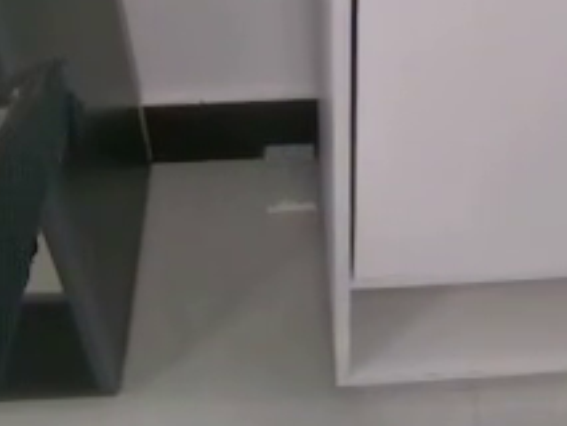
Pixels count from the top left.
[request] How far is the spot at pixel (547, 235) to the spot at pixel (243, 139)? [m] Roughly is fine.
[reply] My estimate is 0.42 m.
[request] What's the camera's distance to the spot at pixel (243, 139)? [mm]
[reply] Roughly 987 mm from the viewpoint.
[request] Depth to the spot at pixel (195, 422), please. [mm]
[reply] 811 mm or so.
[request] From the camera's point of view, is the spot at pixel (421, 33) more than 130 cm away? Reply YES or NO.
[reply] NO.
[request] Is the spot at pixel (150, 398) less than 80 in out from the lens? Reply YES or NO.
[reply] YES.
